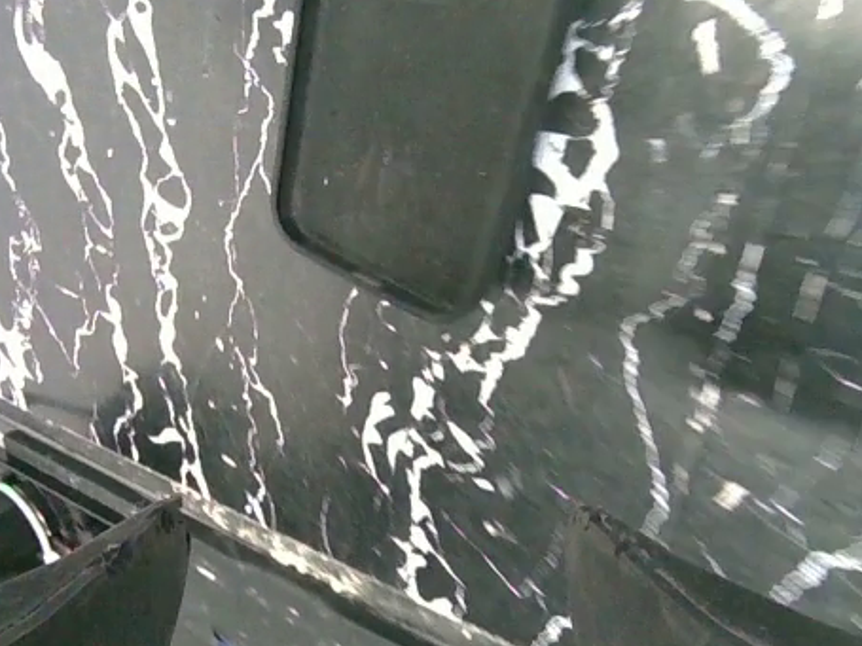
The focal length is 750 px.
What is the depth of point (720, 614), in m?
0.089
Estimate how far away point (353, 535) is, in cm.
29.6
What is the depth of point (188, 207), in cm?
27.7
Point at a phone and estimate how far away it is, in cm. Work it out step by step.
Pixel: (429, 120)
Edge pixels: (289, 101), (533, 139)
Apparent size = √((533 - 289)² + (139 - 101)²) = 247 px
True size ≈ 7.1 cm
Distance from the camera = focal length · true size / apparent size = 750 · 7.1 / 247 = 21.6 cm
